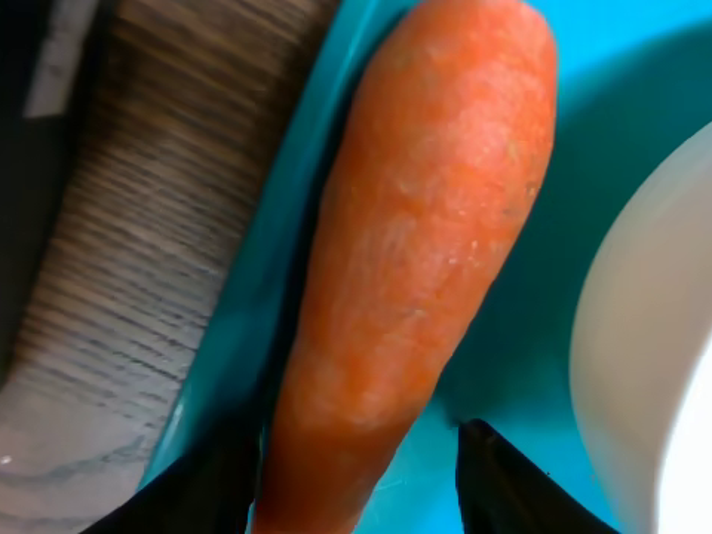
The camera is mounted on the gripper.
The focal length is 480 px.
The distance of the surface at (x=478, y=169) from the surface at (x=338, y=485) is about 55 millimeters.
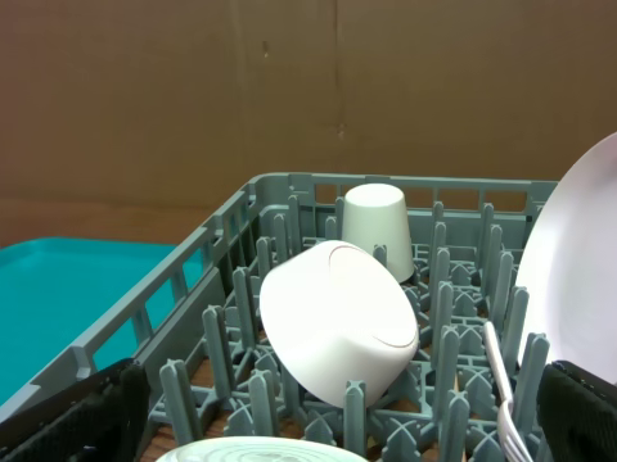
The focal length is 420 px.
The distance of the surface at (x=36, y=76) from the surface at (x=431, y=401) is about 753 millimeters.
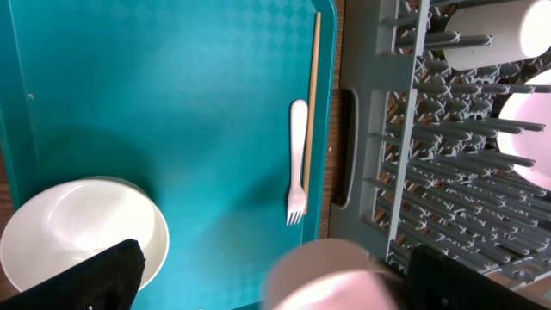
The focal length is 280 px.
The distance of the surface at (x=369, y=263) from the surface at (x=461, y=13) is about 330 millimeters.
